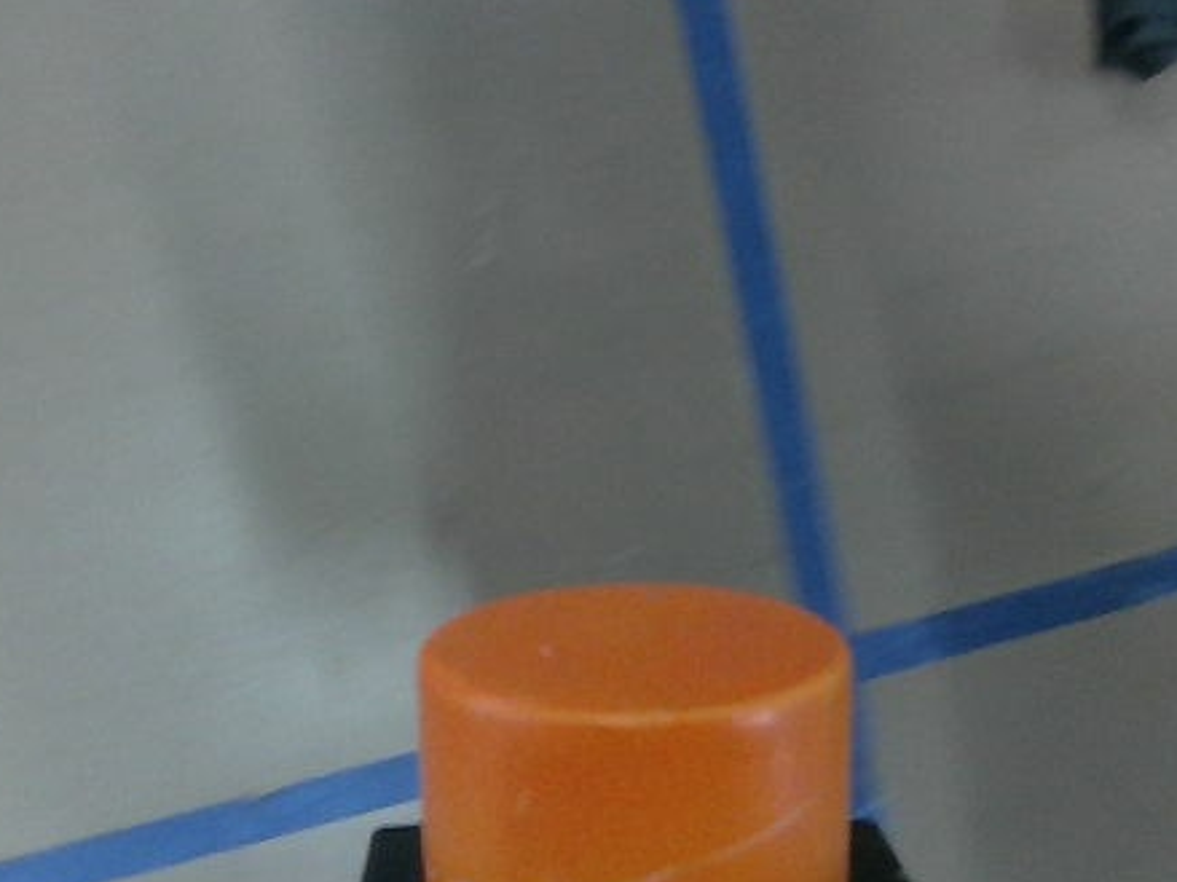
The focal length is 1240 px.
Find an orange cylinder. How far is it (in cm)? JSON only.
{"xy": [639, 743], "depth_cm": 12.0}
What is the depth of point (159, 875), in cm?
25.6
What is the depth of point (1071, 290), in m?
0.257
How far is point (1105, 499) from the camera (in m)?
0.261
